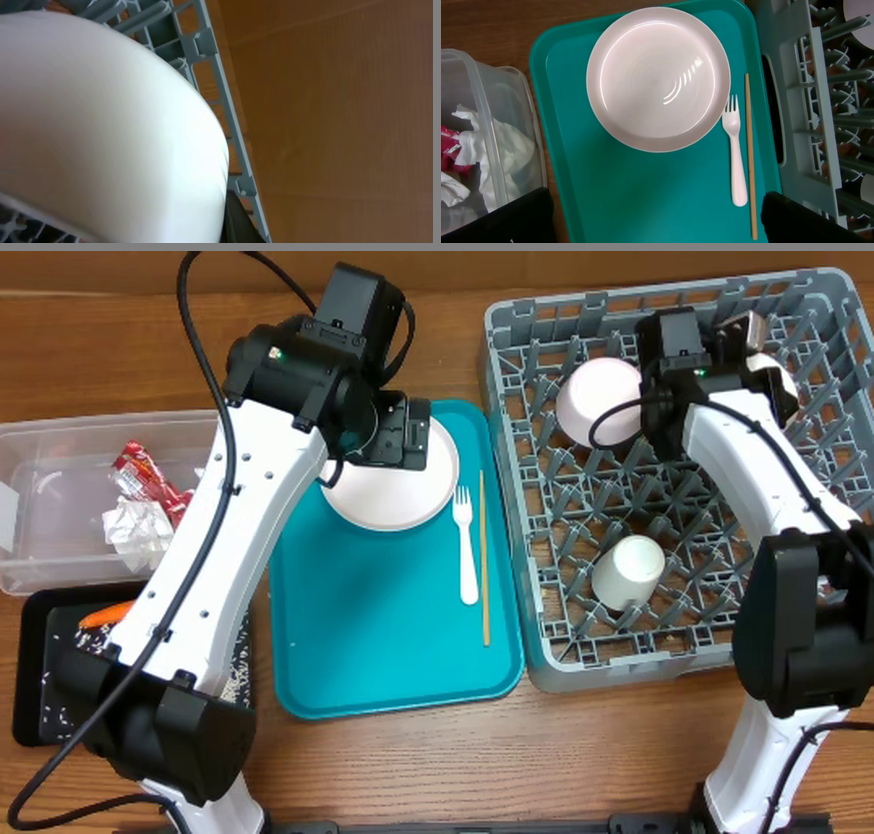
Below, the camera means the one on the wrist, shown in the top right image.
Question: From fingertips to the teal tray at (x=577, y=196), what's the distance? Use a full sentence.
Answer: The Euclidean distance from the gripper fingertips to the teal tray at (x=577, y=196) is 256 millimetres.

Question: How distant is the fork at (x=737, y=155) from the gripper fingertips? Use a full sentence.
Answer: The straight-line distance between the gripper tips and the fork at (x=737, y=155) is 234 millimetres.

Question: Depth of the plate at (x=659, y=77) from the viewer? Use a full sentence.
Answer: Judging by eye, the plate at (x=659, y=77) is 297 millimetres from the camera.

